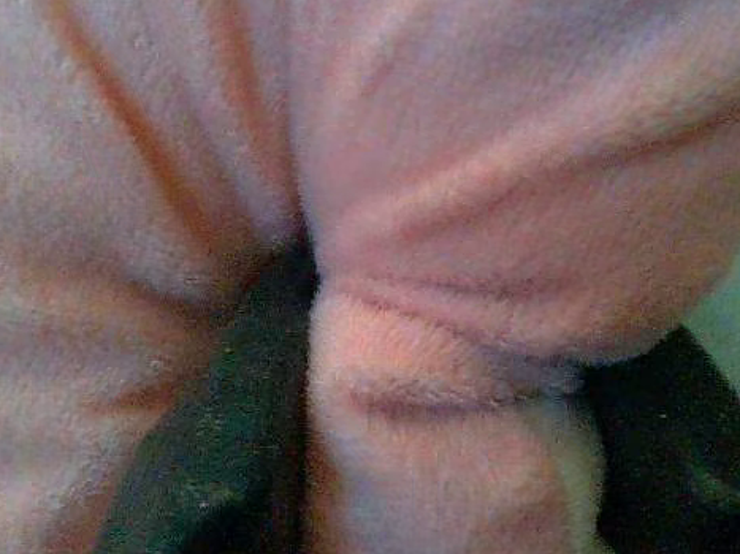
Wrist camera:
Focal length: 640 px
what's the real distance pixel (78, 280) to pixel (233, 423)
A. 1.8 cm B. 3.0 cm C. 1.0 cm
B

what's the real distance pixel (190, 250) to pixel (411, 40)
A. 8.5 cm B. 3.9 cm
B

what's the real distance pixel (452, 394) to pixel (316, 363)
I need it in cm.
1.5 cm.

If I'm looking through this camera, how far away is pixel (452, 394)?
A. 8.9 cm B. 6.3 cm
B

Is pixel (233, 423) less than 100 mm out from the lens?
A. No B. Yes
B

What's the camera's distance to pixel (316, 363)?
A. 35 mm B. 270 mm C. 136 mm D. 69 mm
D

